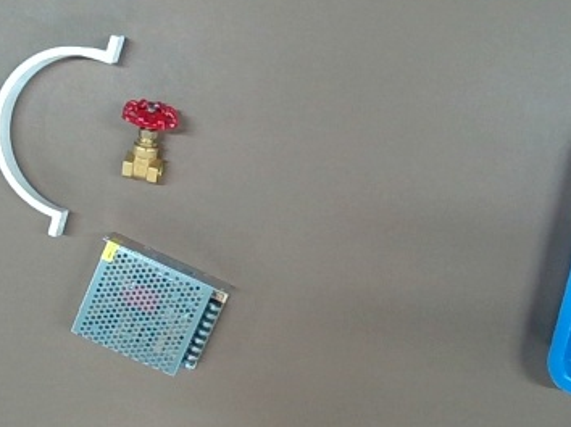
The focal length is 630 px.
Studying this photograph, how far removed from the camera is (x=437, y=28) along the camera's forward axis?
59.2 cm

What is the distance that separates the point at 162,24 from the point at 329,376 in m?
0.38

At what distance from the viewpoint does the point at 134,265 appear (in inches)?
22.87

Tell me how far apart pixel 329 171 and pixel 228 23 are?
0.17 metres

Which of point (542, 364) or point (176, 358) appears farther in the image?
point (542, 364)

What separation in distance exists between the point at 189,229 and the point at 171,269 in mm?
51

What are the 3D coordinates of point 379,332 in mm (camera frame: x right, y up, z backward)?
(94, -121, -631)

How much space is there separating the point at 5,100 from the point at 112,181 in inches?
4.83

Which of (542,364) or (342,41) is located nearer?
(342,41)

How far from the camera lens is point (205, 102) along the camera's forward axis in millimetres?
598

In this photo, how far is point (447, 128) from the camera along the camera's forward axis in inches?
23.81

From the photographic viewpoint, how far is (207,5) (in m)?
0.59

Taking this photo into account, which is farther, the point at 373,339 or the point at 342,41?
the point at 373,339

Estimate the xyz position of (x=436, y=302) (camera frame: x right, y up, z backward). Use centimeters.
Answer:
(14.9, -8.9, -62.8)

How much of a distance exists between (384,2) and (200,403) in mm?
434

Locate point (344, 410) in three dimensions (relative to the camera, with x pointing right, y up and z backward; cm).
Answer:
(6.0, -20.4, -64.1)

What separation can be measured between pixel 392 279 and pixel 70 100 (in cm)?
35.9

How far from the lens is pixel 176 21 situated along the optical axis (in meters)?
0.59

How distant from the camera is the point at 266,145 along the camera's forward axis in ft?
1.98

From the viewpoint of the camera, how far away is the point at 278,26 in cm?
58.9

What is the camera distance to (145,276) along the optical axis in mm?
584
